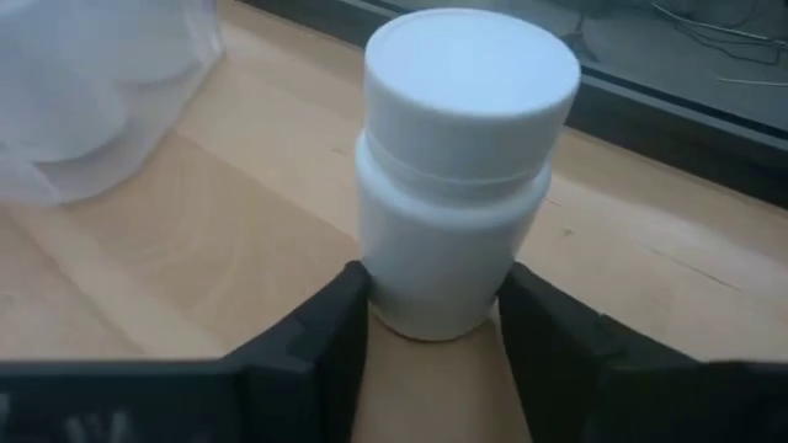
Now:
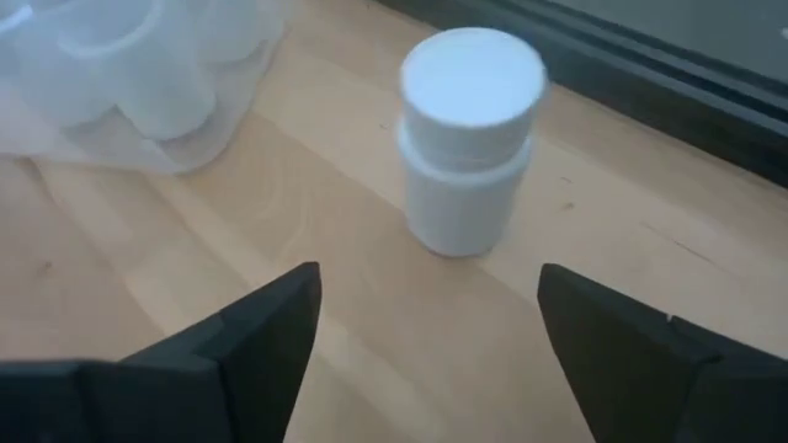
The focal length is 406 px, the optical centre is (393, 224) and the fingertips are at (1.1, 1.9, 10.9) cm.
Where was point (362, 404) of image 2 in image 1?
out of view
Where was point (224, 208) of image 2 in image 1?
[121, 247]
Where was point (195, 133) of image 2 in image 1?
[91, 154]
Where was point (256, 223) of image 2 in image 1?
[164, 266]
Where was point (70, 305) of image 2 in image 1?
out of view
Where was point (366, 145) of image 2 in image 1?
[317, 171]
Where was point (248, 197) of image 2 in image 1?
[156, 233]
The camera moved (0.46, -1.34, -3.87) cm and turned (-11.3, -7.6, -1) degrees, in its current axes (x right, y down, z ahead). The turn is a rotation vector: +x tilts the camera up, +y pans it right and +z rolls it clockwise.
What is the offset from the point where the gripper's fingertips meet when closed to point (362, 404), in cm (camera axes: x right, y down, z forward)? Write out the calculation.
Same point in image 1: out of view, so can't triangulate
Depth by eye ≈ 13.2 cm
Right of the camera = (x - centre x) × depth / focal length = (362 - 393) × 13.2 / 406 = -1.0 cm
Down from the camera = (y - centre y) × depth / focal length = (404 - 224) × 13.2 / 406 = 5.9 cm
Offset = (right, down, depth) - fingertips = (-1.0, 5.9, 13.2) - (1.1, 1.9, 10.9) = (-2.1, 4.0, 2.3) cm
If I closed now, would that point be between the fingertips? no
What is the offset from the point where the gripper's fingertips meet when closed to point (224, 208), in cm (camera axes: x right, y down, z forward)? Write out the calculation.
Same point in image 1: (121, 247)
Lens distortion: small
Corrected for the turn = (121, 247) rotated by (11.3, 7.6, 1) degrees = (191, 164)
Shift in y = 164 - 208 = -44 px
Pixels from centre = 164 - 224 = -60 px
Depth = (focal length × move down - pixels from centre × move ahead) / shift = (406 × (-1.34) - (-60) × (-3.87)) / (-44) = (-544.04 - 232.2) / (-44) = -776.24 / (-44) = 17.6 cm
Right of the camera = (x - centre x) × depth / focal length = (224 - 393) × 17.6 / 406 = -7.3 cm
Down from the camera = (y - centre y) × depth / focal length = (208 - 224) × 17.6 / 406 = -0.7 cm
Offset = (right, down, depth) - fingertips = (-7.3, -0.7, 17.6) - (1.1, 1.9, 10.9) = (-8.4, -2.6, 6.7) cm
If I closed now, would that point be between the fingertips? no
